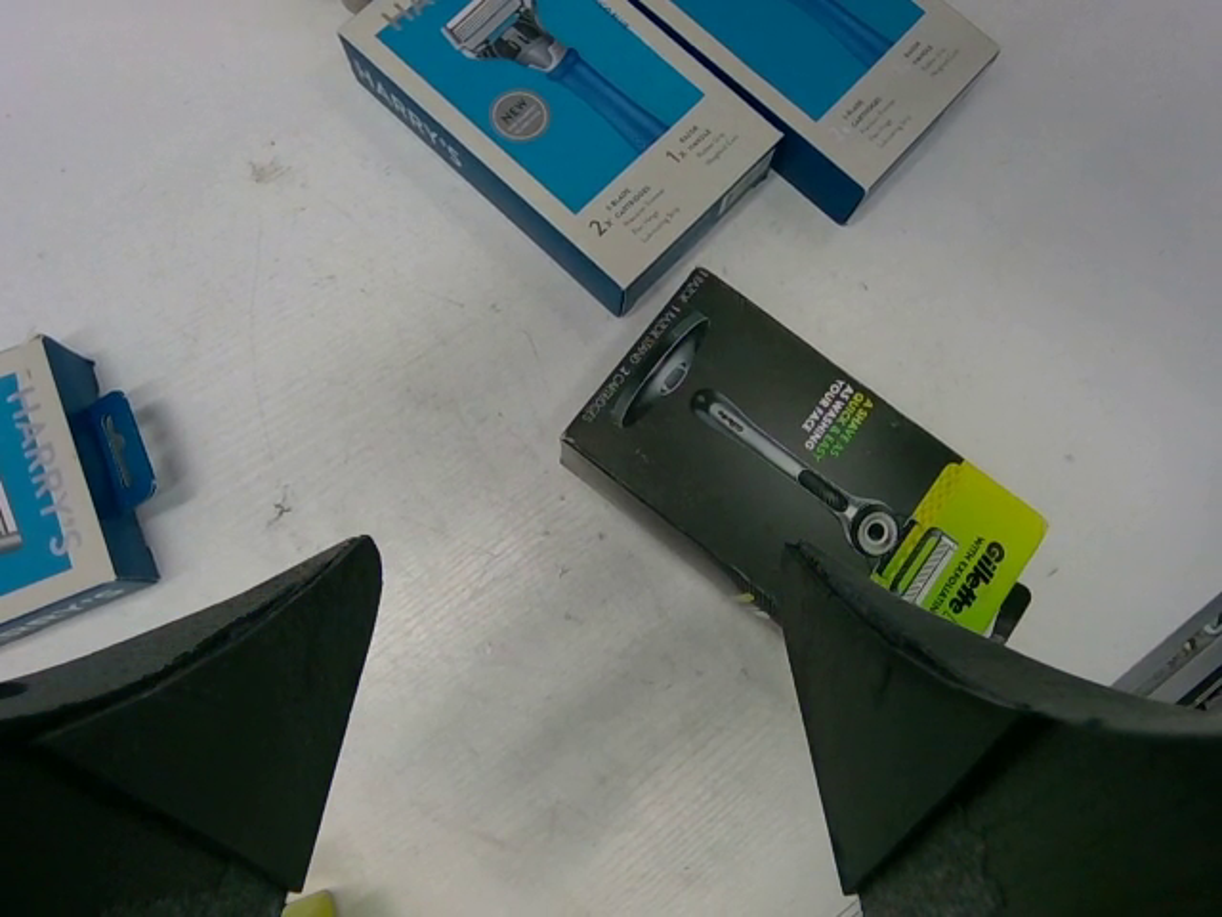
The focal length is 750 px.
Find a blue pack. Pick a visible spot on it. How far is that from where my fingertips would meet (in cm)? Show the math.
Where the fingertips would meet: pixel (581, 553), depth ≈ 14.9 cm
Blue pack: pixel (73, 457), depth ≈ 30.8 cm
Ahead = object depth - fingertip depth = 30.8 - 14.9 = 15.9 cm
Right of the fingertips ≈ -21.6 cm
Down from the fingertips ≈ -2.1 cm
Distance = √(ahead² + right² + down²) = √(15.9² + (-21.6)² + (-2.1)²) = 26.9 cm
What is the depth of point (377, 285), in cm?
36.5
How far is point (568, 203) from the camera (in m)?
0.341
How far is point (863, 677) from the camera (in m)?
0.103
